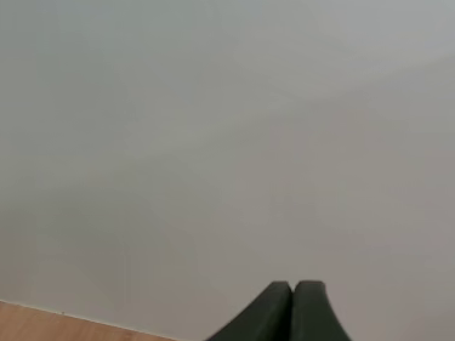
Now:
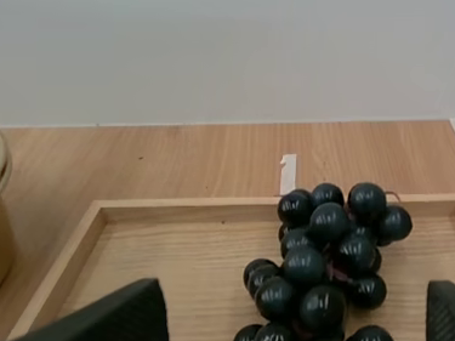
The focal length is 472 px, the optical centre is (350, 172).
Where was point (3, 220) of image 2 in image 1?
out of view
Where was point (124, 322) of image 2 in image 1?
on the gripper
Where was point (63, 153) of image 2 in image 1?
out of view
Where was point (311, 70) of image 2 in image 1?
hidden
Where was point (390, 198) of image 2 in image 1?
out of view
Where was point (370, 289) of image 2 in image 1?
out of view
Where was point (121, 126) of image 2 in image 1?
[83, 320]
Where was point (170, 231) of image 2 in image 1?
out of view
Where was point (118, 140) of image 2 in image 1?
[76, 339]
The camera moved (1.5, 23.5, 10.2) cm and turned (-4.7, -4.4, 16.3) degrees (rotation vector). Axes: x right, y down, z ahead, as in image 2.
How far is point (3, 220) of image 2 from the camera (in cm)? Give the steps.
In image 1: out of view, so can't triangulate
Estimated depth ≈ 27.9 cm
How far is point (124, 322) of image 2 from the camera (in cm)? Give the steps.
In image 1: it moves with the camera, so can't triangulate
Estimated depth ≈ 9.5 cm
